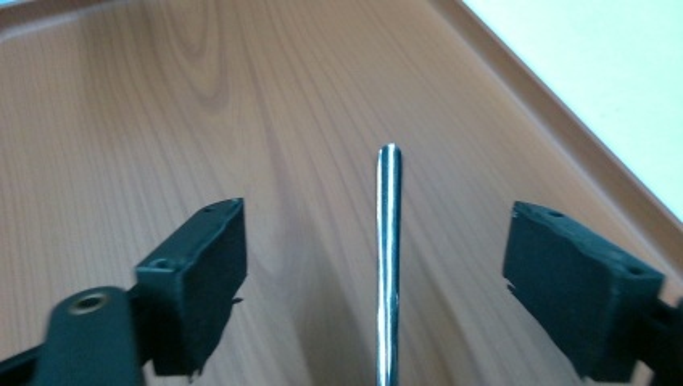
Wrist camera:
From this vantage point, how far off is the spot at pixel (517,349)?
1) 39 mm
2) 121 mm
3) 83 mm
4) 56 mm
2
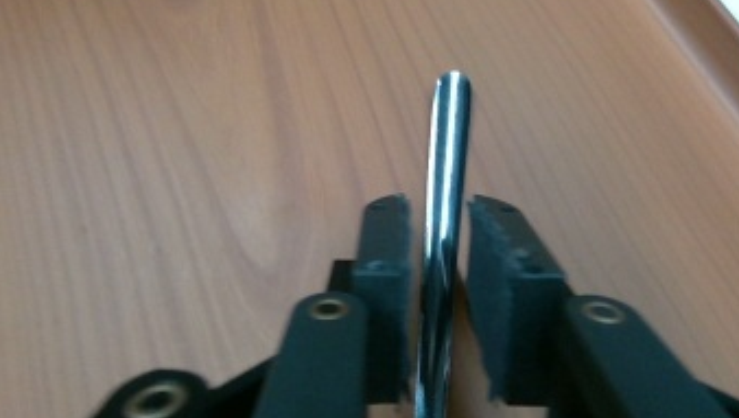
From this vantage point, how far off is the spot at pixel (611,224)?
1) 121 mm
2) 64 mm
1
